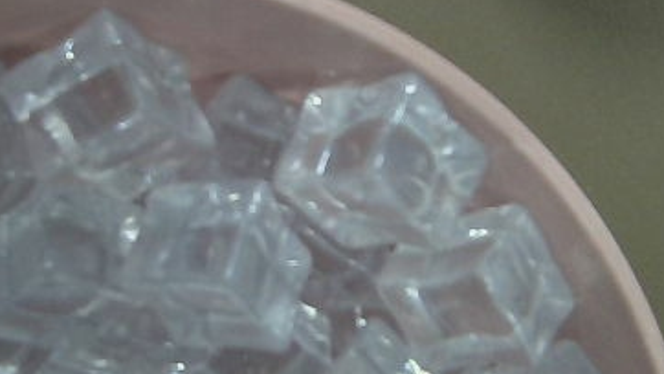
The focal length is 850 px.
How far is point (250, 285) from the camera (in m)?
0.139
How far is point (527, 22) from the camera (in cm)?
25.1
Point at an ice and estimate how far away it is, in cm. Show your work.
Location: (376, 164)
Opposite edges: (310, 94), (438, 223)
Size in the image = √((438 − 310)² + (223 − 94)²) = 182 px
Actual size ≈ 2.9 cm
Distance from the camera = focal length × actual size / size in the image = 850 × 2.9 / 182 = 13.5 cm
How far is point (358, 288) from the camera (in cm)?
14.9
